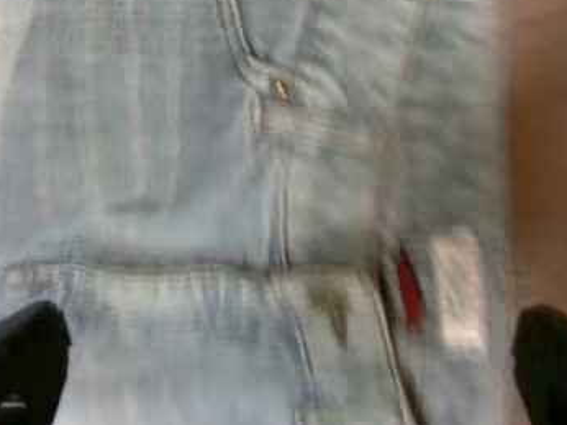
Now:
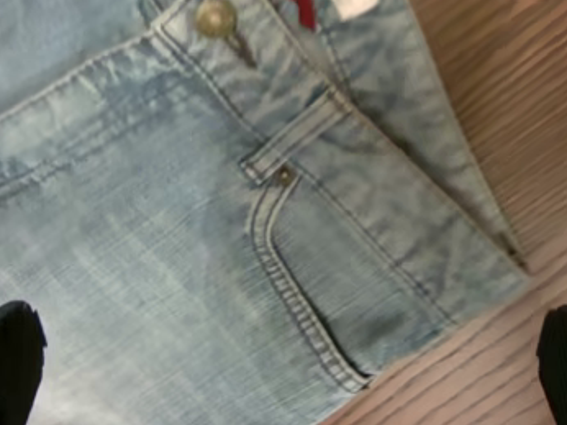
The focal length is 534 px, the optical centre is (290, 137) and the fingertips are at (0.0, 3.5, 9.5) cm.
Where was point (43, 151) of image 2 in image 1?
[135, 309]
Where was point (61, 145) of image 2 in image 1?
[152, 316]
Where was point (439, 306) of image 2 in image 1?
out of view
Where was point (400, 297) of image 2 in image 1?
out of view
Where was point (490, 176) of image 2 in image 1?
out of view
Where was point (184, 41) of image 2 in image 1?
[294, 303]
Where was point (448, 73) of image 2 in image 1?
out of view
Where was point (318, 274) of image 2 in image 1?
out of view
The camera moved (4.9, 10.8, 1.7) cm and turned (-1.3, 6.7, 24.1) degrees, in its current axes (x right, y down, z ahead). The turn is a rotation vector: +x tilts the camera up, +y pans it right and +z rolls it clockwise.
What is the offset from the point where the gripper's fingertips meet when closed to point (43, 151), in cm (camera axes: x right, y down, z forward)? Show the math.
Match in image 1: (135, 309)
Lens distortion: small
With the camera's turn undone = (135, 309) rotated by (1.3, -6.7, -24.1) degrees = (153, 364)
Disparity in y = 364 - 151 = 213 px
Pixels from centre = 364 - 137 = 227 px
Depth = (focal length * move down - pixels from centre * move ahead) / disparity = (534 * 10.8 - 227 * 1.7) / 213 = (5767.2 - 385.9) / 213 = 5381.3 / 213 = 25.3 cm
Right of the camera = (x - centre x) * depth / focal length = (43 - 290) * 25.3 / 534 = -11.7 cm
Down from the camera = (y - centre y) * depth / focal length = (151 - 137) * 25.3 / 534 = 0.7 cm
Offset = (right, down, depth) - fingertips = (-11.7, 0.7, 25.3) - (0.0, 3.5, 9.5) = (-11.7, -2.8, 15.8) cm
Is that point where the fingertips would close? no
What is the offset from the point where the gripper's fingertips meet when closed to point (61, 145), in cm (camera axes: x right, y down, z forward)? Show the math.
Match in image 1: (152, 316)
Lens distortion: small
With the camera's turn undone = (152, 316) rotated by (1.3, -6.7, -24.1) degrees = (172, 362)
Disparity in y = 362 - 145 = 217 px
Pixels from centre = 362 - 137 = 225 px
Depth = (focal length * move down - pixels from centre * move ahead) / disparity = (534 * 10.8 - 225 * 1.7) / 217 = (5767.2 - 382.5) / 217 = 5384.7 / 217 = 24.8 cm
Right of the camera = (x - centre x) * depth / focal length = (61 - 290) * 24.8 / 534 = -10.6 cm
Down from the camera = (y - centre y) * depth / focal length = (145 - 137) * 24.8 / 534 = 0.4 cm
Offset = (right, down, depth) - fingertips = (-10.6, 0.4, 24.8) - (0.0, 3.5, 9.5) = (-10.6, -3.1, 15.3) cm
Is that point where the fingertips would close? no
